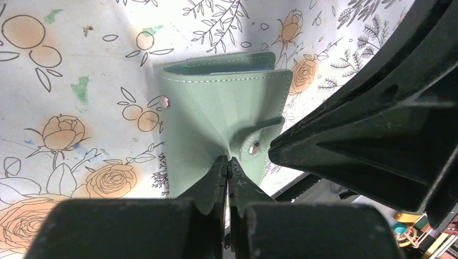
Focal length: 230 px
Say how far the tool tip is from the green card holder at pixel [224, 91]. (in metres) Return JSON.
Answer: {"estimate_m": 0.05}
